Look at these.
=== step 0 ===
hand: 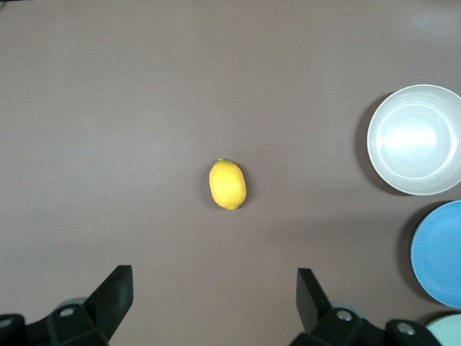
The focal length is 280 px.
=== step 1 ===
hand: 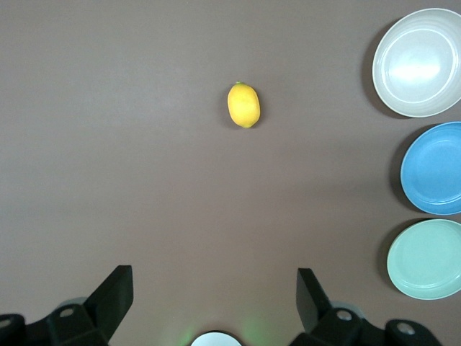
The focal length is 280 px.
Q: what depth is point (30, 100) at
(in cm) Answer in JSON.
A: {"answer_cm": 61.6}
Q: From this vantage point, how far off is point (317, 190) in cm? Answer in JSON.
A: {"answer_cm": 62.4}
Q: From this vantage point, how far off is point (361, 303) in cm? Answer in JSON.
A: {"answer_cm": 67.6}
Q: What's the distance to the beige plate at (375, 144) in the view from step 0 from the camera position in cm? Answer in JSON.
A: {"answer_cm": 50.9}
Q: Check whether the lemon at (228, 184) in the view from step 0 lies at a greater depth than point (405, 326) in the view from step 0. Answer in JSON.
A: {"answer": true}
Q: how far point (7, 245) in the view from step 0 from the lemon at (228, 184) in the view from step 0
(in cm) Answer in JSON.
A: {"answer_cm": 46.0}
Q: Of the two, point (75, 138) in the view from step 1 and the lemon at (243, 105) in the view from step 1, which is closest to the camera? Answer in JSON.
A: {"answer": "lemon at (243, 105) in the view from step 1"}
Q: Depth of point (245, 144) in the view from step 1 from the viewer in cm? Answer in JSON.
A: {"answer_cm": 61.1}
